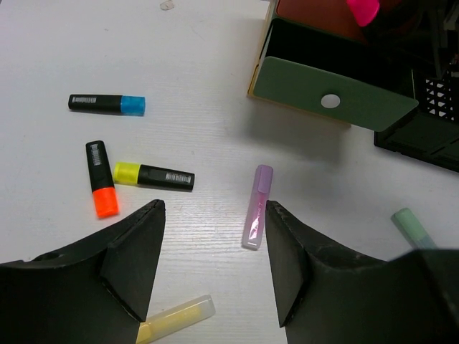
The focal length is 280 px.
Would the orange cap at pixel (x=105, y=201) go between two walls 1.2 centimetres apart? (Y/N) N
